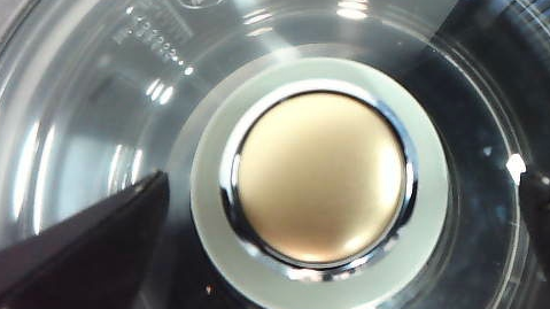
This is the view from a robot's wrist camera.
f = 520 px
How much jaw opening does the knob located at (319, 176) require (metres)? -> Something like 0.040 m.
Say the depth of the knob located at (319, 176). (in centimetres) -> About 12.4 cm from the camera.
